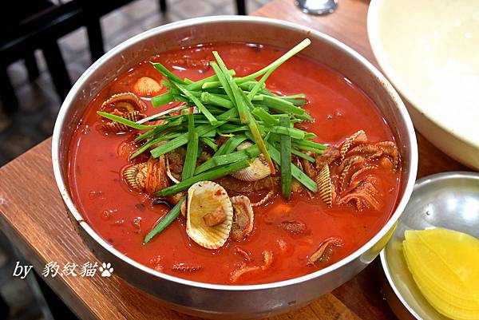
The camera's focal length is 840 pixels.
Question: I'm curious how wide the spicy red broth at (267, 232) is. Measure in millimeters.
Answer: It's about 216 mm across.

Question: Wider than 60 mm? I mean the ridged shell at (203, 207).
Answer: No

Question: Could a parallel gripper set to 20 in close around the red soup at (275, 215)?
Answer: Yes

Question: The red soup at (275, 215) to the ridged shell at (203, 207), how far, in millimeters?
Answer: ~47 mm

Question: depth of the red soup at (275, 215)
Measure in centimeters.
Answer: Close to 54.9 cm.

